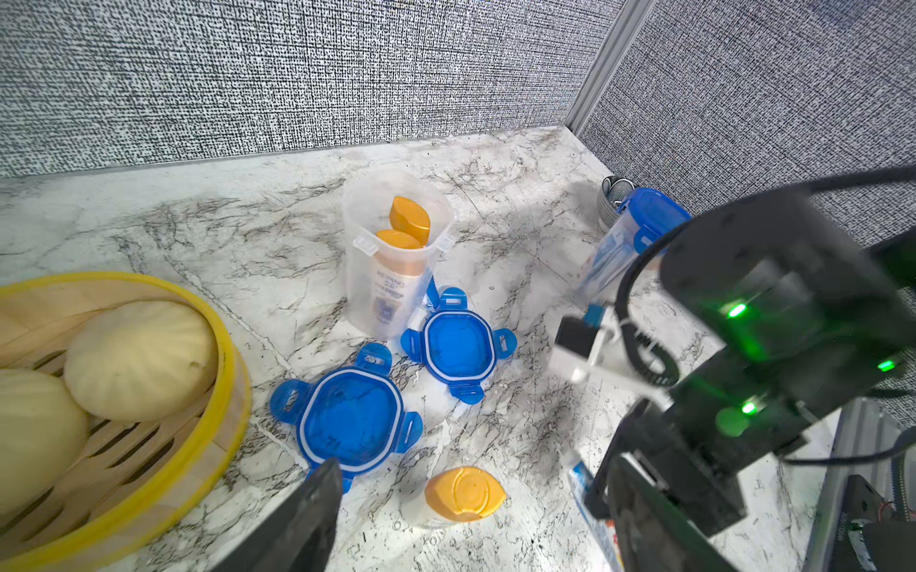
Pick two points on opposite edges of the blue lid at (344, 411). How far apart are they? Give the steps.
Actual size ≈ 8.3 cm
Endpoints: (327, 374), (371, 469)
Size in pixels = √((371 − 327)² + (469 − 374)²) = 105 px
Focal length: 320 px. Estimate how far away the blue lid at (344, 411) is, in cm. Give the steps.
Depth = focal length × actual size / size in pixels = 320 × 8.3 / 105 = 25.3 cm
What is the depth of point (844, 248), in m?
0.134
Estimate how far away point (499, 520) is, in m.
0.269
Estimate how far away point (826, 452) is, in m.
0.444
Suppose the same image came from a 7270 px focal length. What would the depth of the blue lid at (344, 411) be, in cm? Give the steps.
Depth = focal length × actual size / size in pixels = 7270 × 8.3 / 105 = 574.7 cm
